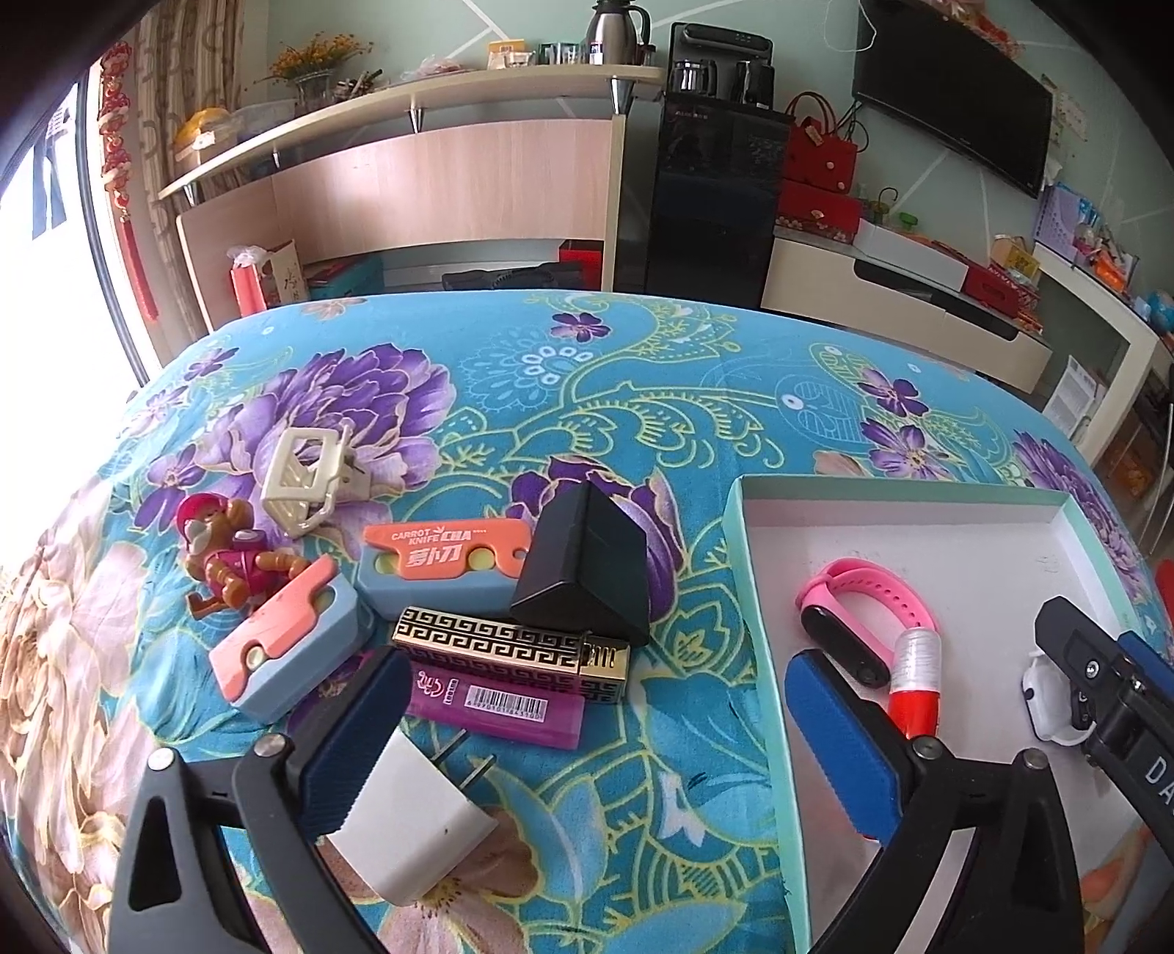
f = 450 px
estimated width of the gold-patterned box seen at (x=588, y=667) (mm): 19
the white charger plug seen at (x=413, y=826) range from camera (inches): 4
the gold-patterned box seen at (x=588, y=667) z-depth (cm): 14
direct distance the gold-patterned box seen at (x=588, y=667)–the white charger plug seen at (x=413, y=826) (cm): 7
